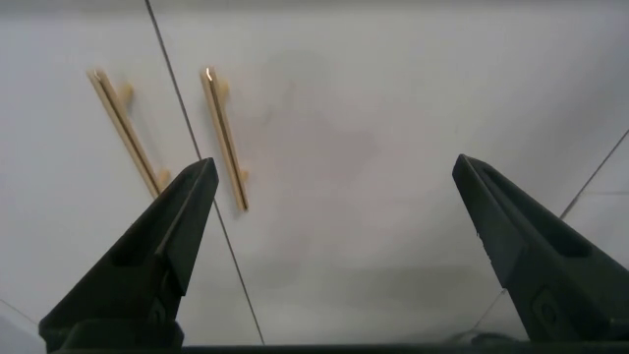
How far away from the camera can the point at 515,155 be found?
0.976 feet

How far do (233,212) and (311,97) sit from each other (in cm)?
16.6

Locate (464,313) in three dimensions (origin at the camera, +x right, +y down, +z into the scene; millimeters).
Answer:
(277, 248, 585)

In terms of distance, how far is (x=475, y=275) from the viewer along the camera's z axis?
1.551 ft

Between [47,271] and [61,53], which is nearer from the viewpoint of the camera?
[61,53]

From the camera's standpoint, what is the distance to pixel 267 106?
25.1cm

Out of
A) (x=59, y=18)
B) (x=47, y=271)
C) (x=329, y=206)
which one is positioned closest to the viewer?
(x=59, y=18)

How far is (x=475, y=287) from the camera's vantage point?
0.502 metres

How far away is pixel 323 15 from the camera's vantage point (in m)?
0.203

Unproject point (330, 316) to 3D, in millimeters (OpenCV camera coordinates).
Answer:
(28, 249, 578)

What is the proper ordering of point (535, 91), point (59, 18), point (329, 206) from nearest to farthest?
point (59, 18) → point (535, 91) → point (329, 206)

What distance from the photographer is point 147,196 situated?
324 millimetres

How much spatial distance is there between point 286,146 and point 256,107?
0.045m

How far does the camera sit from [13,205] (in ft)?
1.071

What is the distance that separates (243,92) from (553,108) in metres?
0.254

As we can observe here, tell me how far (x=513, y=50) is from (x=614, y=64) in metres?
0.084

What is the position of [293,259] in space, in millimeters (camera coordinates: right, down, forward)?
(-29, 105, 422)

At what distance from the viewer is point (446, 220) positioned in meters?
0.368

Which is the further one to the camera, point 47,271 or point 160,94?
point 47,271

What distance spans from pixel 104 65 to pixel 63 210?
20.4cm

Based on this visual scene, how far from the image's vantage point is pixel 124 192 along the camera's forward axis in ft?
1.047

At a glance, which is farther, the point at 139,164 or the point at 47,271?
the point at 47,271

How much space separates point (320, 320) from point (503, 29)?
0.541 meters
